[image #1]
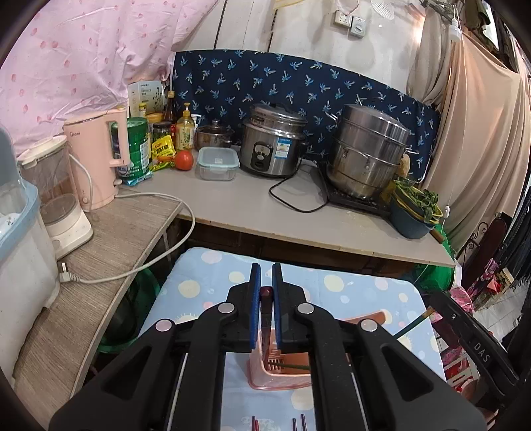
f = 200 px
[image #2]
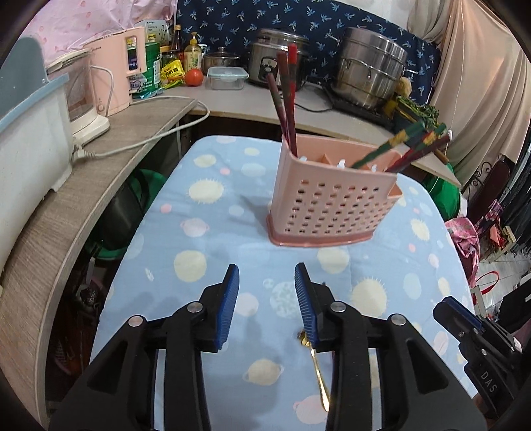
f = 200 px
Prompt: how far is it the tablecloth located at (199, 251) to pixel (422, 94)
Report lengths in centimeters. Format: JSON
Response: {"estimate_cm": 124.3}

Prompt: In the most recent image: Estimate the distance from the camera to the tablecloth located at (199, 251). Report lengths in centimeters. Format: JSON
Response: {"estimate_cm": 26.9}

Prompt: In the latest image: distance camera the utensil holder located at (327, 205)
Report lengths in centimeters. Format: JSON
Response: {"estimate_cm": 24.0}

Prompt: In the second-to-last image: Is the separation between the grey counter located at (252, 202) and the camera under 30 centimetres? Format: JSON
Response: {"estimate": false}

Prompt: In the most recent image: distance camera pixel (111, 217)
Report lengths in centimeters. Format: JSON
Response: {"estimate_cm": 40.1}

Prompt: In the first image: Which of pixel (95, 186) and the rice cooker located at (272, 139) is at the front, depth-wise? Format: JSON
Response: {"estimate": "pixel (95, 186)"}

